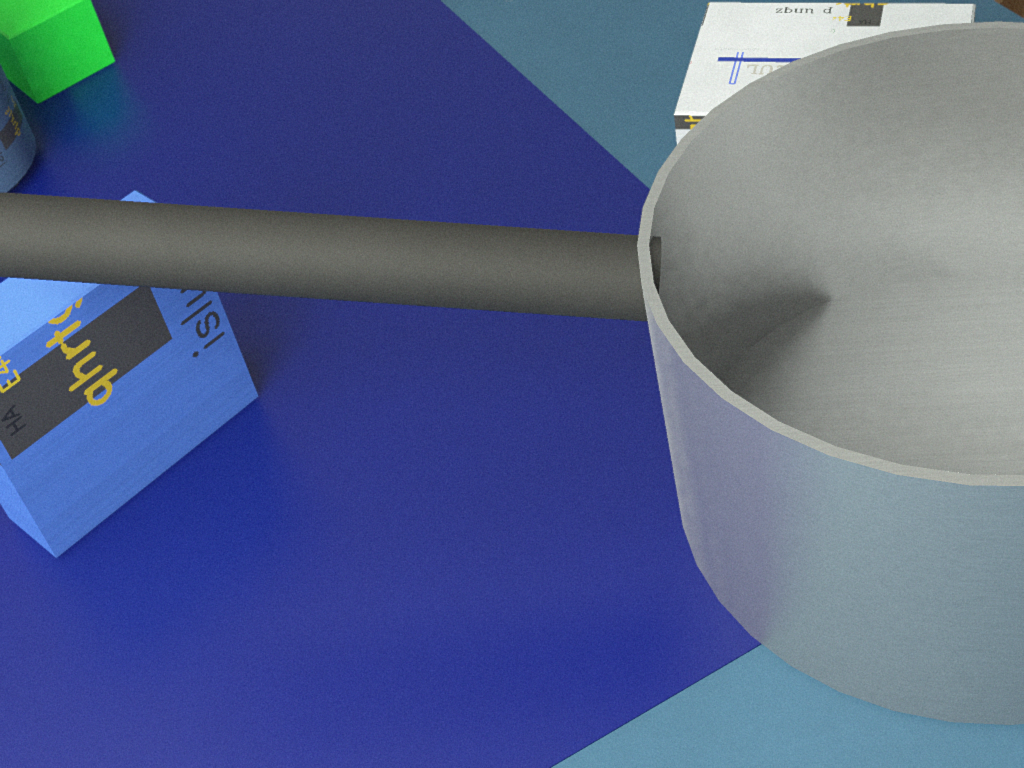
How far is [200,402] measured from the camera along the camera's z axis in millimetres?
495

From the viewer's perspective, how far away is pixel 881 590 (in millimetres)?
361

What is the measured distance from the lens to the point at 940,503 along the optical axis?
330 millimetres

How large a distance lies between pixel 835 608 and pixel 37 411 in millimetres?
231

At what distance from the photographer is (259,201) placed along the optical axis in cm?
59.0

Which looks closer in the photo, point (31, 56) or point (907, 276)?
point (907, 276)

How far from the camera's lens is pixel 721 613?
1.396 ft

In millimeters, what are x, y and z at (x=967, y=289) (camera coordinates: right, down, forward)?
(144, -30, 491)

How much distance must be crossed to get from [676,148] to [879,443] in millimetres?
108

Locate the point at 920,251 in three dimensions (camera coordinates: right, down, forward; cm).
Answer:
(12.9, -4.2, 49.0)

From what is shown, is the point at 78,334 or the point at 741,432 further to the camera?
the point at 78,334

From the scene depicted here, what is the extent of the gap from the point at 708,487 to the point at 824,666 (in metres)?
0.06

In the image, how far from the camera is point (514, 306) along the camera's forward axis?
0.40m

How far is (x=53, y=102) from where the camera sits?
0.66 meters

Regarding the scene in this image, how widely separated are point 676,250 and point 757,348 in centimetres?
7.4

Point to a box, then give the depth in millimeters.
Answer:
(105, 395), 465 millimeters

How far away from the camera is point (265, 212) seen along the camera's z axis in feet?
1.31

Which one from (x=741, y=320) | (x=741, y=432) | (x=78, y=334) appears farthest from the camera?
(x=741, y=320)
